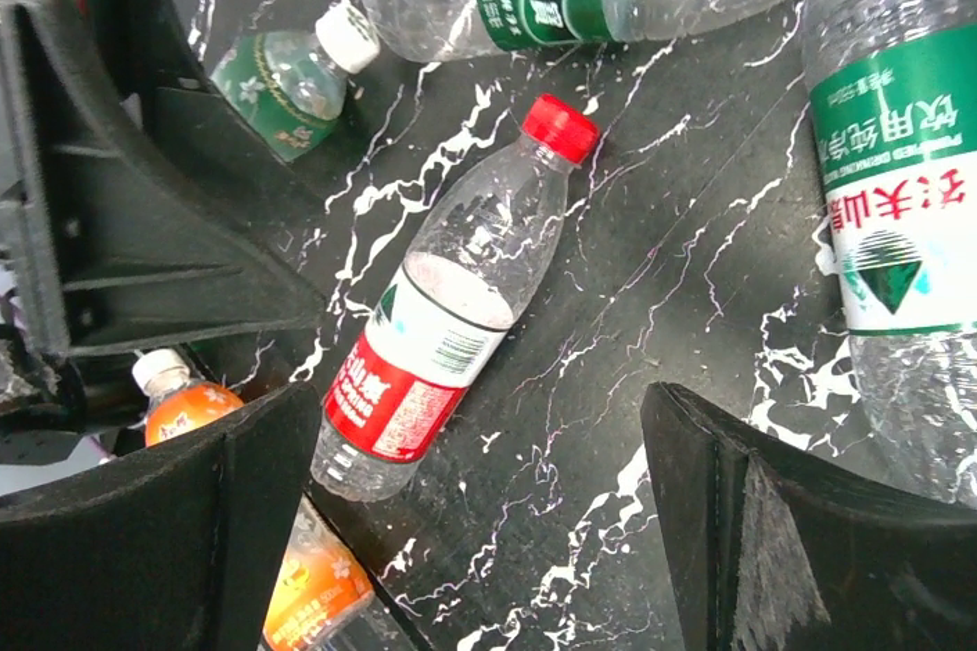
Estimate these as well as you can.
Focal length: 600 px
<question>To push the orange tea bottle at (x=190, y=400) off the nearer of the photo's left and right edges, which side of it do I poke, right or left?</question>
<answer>right</answer>
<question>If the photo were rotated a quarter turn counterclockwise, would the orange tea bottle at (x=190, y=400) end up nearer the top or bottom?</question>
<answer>bottom</answer>
